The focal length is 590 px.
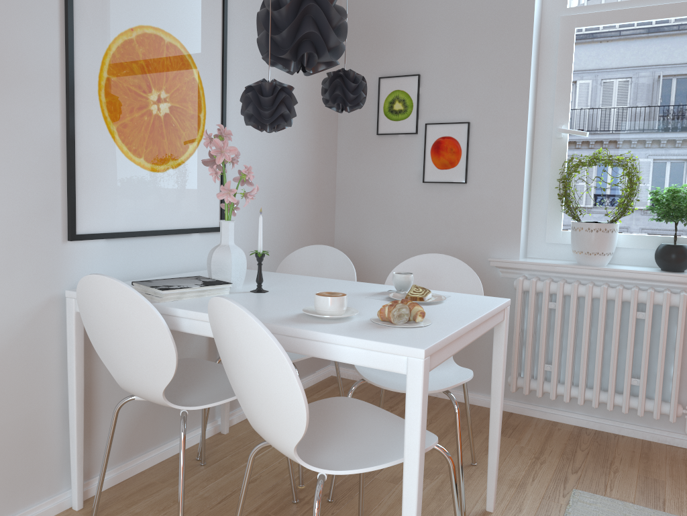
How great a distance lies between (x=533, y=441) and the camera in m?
2.76

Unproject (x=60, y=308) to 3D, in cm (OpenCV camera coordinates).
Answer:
(-90, 19, 201)

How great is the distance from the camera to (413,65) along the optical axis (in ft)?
10.8

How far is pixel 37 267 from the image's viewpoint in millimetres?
1926

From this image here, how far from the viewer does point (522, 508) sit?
7.09 feet

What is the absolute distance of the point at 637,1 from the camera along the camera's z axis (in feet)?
9.46

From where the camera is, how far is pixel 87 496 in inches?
84.2

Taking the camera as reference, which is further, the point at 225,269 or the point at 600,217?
the point at 600,217

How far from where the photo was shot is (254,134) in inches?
112

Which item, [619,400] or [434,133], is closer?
[619,400]

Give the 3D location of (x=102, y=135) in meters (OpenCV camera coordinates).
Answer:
(-0.79, -0.41, 2.09)

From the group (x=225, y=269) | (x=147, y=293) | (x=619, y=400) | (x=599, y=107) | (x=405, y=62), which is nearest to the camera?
(x=147, y=293)

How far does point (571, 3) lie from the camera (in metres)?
3.04

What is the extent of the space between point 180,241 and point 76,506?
104cm

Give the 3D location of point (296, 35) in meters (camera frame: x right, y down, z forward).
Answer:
(-0.09, -0.66, 1.84)

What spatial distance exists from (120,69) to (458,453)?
1.79m

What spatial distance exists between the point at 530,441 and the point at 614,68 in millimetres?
1853

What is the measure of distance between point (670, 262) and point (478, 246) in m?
0.89

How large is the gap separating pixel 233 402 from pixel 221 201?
0.98 meters

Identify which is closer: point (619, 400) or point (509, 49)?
point (619, 400)

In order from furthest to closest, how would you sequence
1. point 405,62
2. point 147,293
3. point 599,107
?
1. point 405,62
2. point 599,107
3. point 147,293

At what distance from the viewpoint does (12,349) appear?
1873 mm

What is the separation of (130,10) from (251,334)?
4.75 feet
